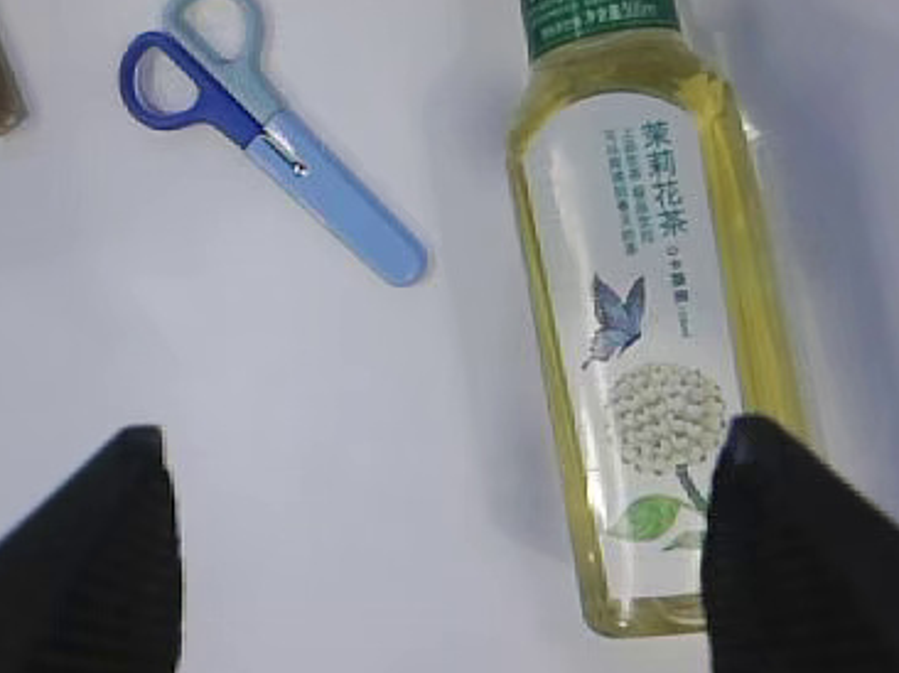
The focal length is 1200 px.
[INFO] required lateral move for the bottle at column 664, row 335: Right
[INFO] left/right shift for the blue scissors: 5.8 centimeters to the left
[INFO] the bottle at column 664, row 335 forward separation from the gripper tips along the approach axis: 14.2 centimeters
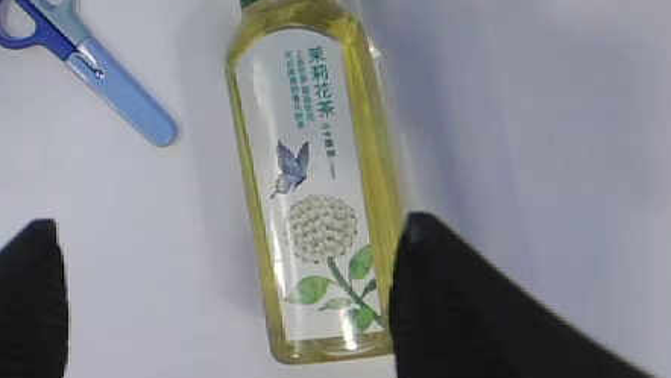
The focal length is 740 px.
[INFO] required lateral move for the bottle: Right
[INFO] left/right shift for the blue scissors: 7.8 centimeters to the left
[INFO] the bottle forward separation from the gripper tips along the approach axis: 16.2 centimeters
